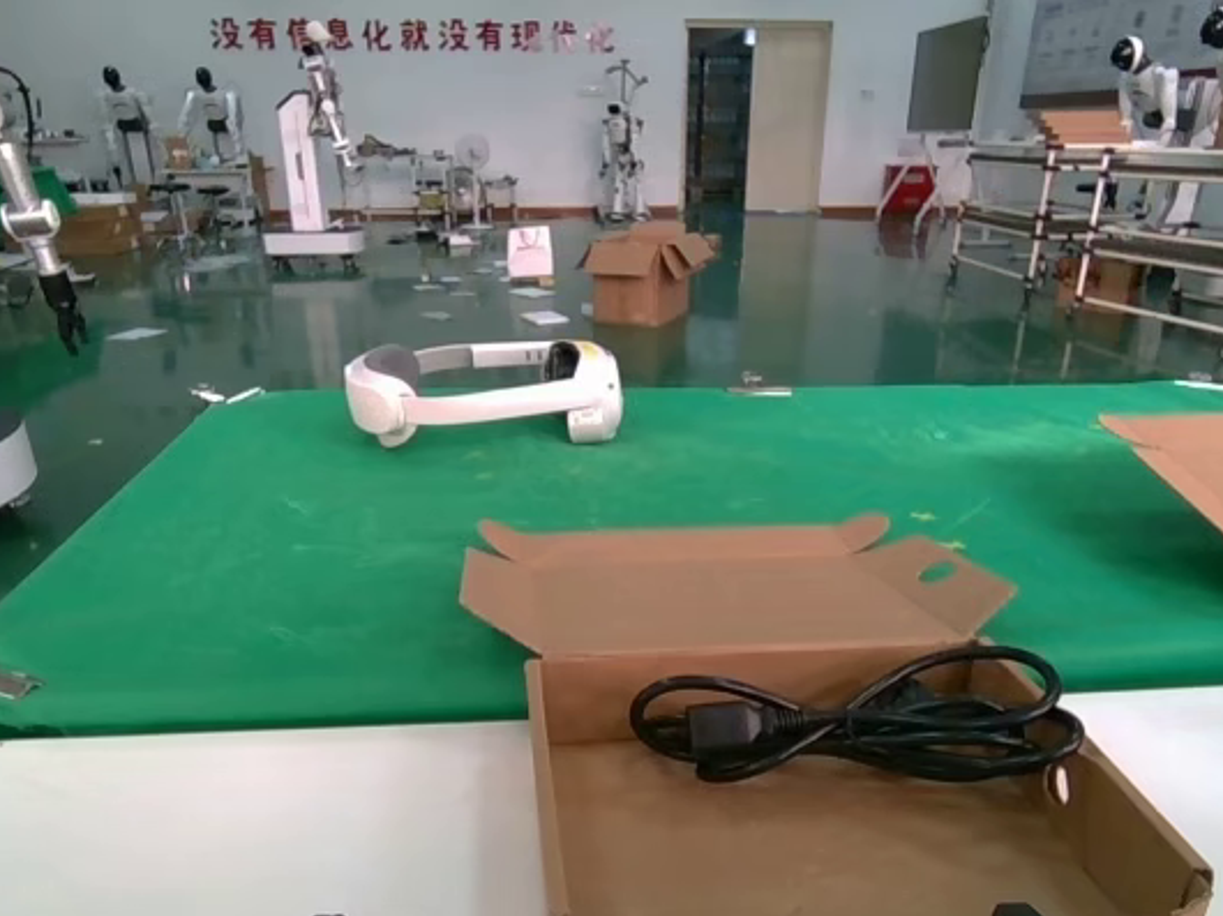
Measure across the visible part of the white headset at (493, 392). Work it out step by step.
True span ≈ 24.7 cm
Endpoints: (347, 396), (622, 390)
Span in pixels = √((622 - 347)² + (396 - 390)²) = 275 px
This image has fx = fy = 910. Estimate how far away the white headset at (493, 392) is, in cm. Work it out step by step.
Depth = focal length · true span / span in pixels = 910 · 24.7 / 275 = 81.7 cm
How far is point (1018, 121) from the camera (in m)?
5.829
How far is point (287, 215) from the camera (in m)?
6.018
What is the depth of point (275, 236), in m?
5.611
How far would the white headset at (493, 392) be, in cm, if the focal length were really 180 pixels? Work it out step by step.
Depth = focal length · true span / span in pixels = 180 · 24.7 / 275 = 16.2 cm
